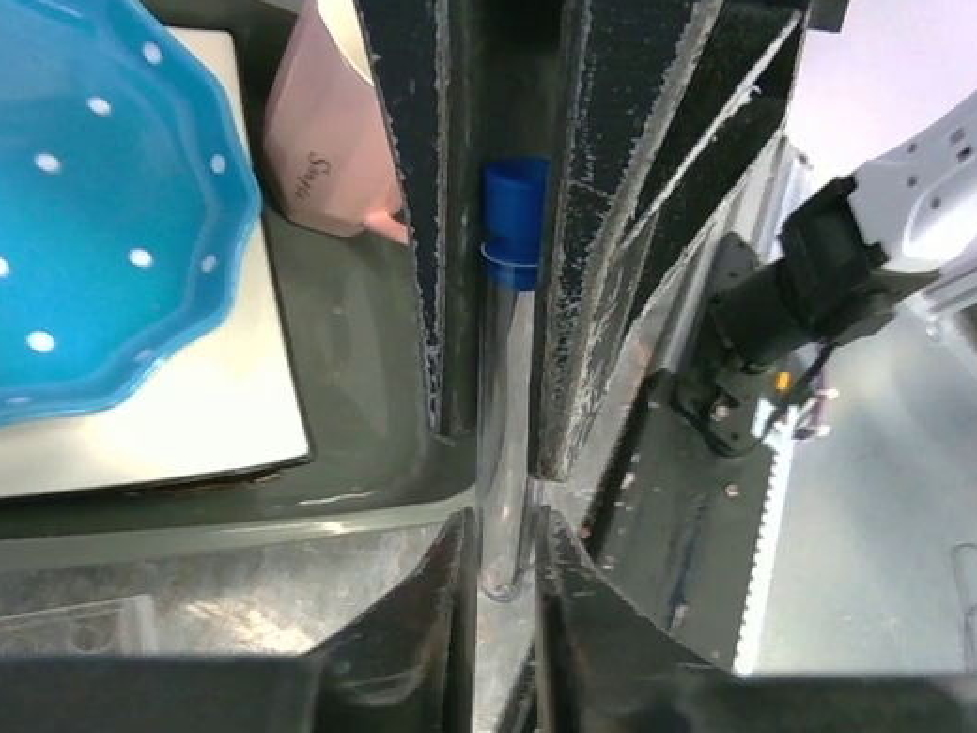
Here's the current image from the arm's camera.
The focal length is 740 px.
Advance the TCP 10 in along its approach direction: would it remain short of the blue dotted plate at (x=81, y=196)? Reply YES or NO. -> NO
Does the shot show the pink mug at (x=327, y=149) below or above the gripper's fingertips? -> Above
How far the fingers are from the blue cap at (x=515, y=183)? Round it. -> 7 cm
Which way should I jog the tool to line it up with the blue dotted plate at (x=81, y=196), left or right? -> Left
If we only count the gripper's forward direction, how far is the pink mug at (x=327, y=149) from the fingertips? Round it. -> 21 cm
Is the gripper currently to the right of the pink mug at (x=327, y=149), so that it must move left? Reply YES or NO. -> YES
